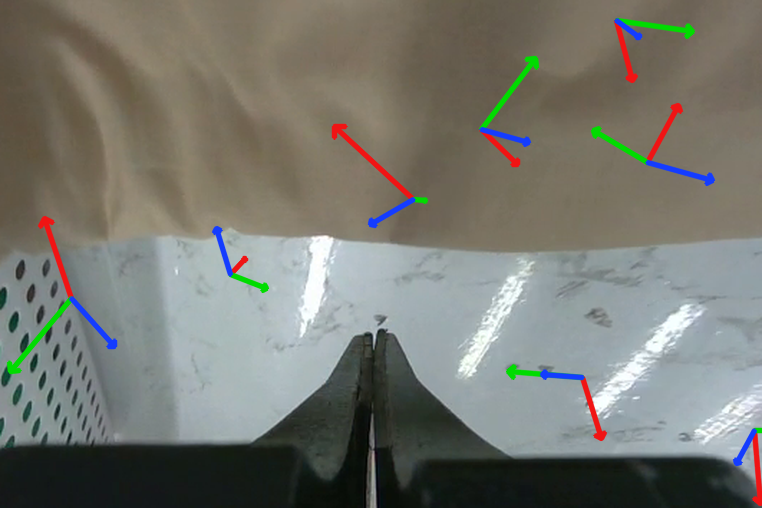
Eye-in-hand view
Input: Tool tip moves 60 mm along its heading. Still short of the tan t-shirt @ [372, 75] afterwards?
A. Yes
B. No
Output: B
